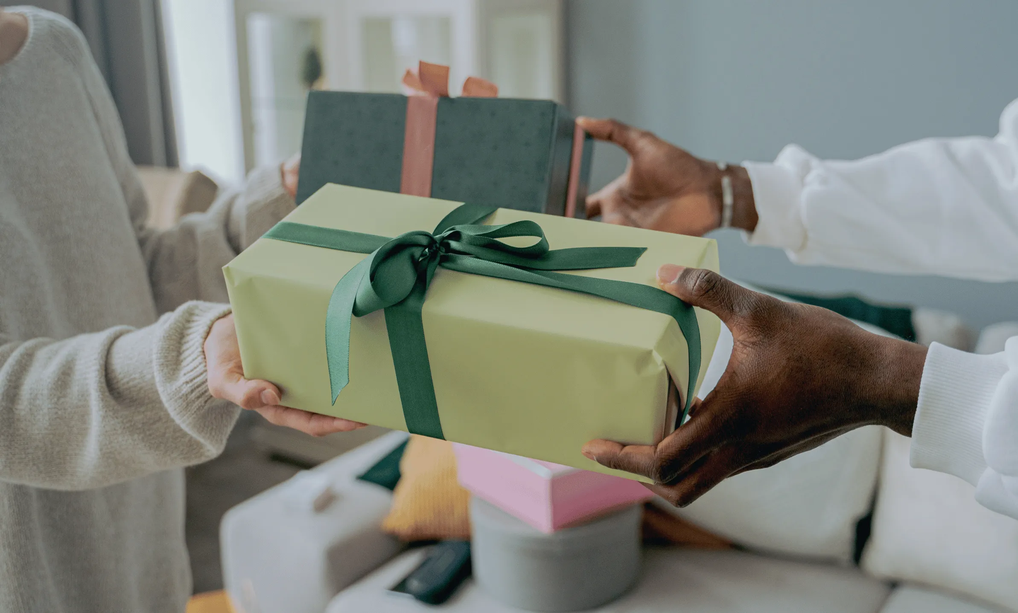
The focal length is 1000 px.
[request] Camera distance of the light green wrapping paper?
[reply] around 662mm
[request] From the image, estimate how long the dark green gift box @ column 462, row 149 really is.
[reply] around 237mm
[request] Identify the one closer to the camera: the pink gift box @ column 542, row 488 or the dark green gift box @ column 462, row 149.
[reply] the dark green gift box
